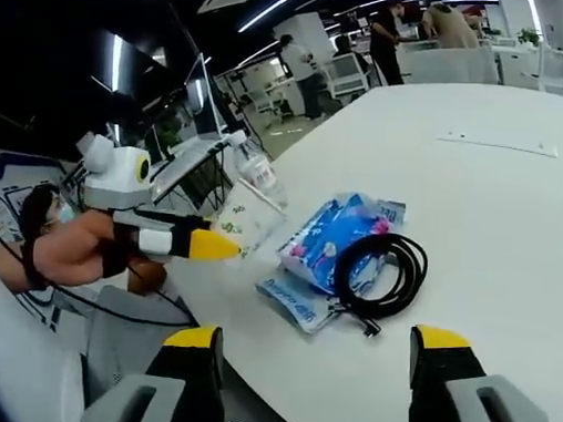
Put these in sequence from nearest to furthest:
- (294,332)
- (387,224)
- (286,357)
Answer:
(286,357) → (294,332) → (387,224)

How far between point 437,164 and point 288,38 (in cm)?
399.6

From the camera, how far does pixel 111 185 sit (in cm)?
18.5

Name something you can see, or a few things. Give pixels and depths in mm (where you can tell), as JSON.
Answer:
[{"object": "blue tissue pack", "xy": [335, 237], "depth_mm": 292}, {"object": "paper cup", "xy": [248, 216], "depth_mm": 225}, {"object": "black coiled cable", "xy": [385, 268]}]

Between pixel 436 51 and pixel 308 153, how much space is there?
897 mm

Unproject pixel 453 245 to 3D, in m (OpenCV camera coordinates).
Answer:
(0.213, 0.041, 0.233)

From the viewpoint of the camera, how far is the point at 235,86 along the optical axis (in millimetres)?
4707

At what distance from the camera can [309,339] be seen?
237 mm

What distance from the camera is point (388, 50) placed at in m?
2.087

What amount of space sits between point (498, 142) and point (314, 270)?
0.473 meters

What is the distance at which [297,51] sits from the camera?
3.223m

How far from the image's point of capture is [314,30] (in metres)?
3.803

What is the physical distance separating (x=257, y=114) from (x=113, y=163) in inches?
196.10

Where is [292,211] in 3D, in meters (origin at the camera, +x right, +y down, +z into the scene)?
(0.020, 0.000, 0.457)

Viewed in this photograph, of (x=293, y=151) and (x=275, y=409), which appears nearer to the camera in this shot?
(x=275, y=409)

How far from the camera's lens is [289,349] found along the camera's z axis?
23.7 centimetres

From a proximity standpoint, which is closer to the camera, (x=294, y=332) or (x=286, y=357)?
(x=286, y=357)

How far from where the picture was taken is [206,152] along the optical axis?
1.888ft
